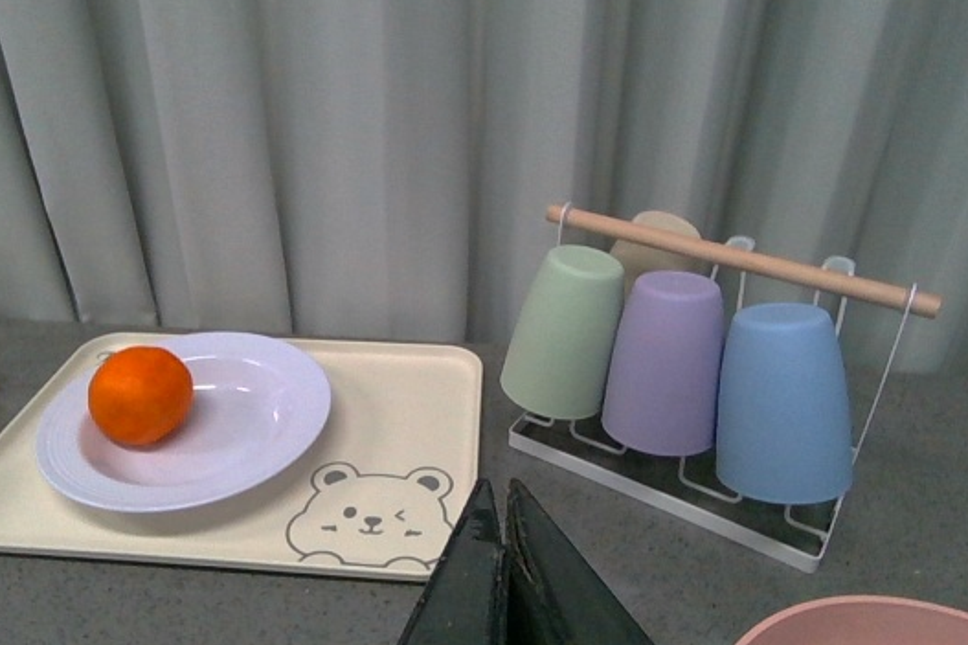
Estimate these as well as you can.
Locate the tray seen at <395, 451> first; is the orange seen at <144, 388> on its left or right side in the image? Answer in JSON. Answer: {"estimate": "left"}
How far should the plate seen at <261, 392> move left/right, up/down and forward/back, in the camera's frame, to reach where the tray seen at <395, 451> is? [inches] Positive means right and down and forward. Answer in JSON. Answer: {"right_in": 4.6, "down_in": 1.6, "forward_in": -2.1}
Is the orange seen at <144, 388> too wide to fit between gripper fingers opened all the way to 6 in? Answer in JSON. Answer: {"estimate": false}
